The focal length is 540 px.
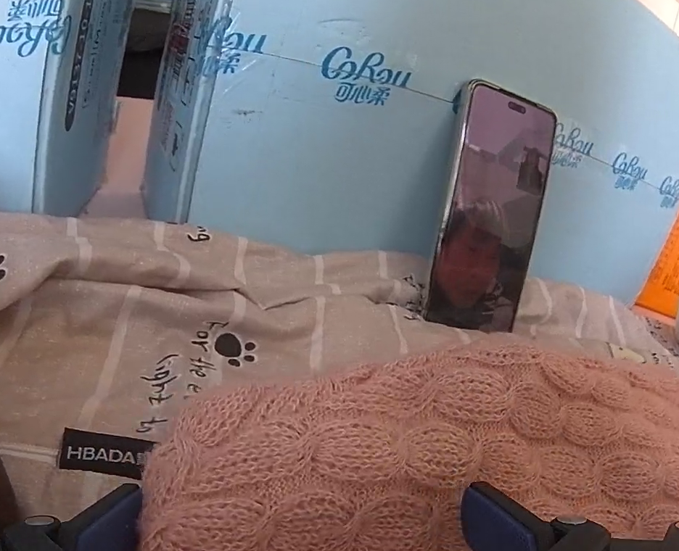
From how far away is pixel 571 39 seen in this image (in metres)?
0.332

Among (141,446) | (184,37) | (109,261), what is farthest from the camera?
(184,37)

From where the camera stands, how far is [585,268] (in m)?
0.447

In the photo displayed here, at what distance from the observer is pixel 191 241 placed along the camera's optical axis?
28.2 centimetres

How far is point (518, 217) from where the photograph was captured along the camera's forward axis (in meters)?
0.341

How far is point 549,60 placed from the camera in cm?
33.3

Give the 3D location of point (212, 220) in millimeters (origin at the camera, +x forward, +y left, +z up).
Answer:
(297, 70, 32)

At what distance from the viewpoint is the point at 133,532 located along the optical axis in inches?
4.24

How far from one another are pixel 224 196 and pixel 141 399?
5.21 inches

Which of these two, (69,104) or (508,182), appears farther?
(508,182)

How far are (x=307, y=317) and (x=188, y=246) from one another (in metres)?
0.074

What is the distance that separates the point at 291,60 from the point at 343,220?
102 mm

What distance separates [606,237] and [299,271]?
0.293 m

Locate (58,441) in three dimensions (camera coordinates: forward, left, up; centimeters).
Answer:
(16.1, 9.6, -5.4)

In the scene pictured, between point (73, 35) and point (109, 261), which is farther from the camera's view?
point (73, 35)

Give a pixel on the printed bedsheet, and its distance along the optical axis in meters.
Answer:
(132, 323), 0.225 meters

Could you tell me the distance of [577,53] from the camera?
34.0cm

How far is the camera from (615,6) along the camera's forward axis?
33.4cm
